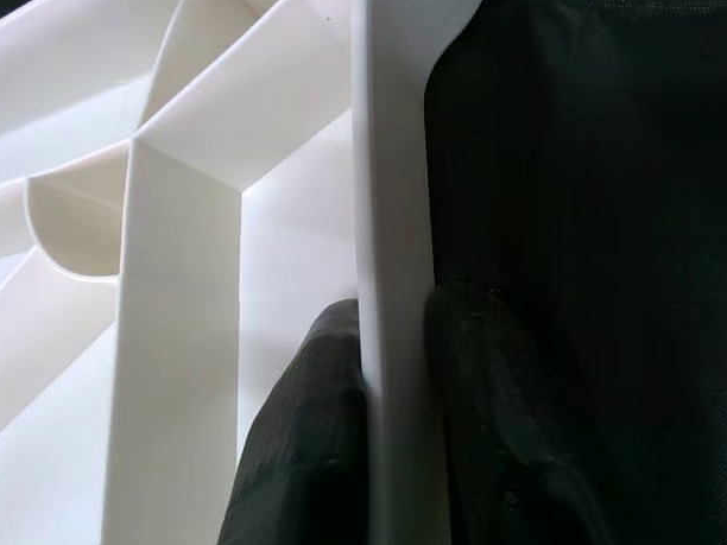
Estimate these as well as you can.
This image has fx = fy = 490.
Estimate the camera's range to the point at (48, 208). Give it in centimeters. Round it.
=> 12 cm or so.
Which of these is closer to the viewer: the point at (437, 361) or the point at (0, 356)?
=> It's the point at (437, 361).
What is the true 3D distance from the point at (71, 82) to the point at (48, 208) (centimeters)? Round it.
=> Looks like 8 cm.
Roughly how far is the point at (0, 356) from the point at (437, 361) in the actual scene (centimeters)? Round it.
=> They're about 13 cm apart.
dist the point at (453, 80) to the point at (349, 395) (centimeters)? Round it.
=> I get 8 cm.
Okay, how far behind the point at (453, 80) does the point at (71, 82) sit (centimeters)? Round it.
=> My estimate is 6 cm.
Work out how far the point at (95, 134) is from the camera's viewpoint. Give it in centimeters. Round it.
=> Maybe 17 cm.
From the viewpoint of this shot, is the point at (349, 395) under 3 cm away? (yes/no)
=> No.
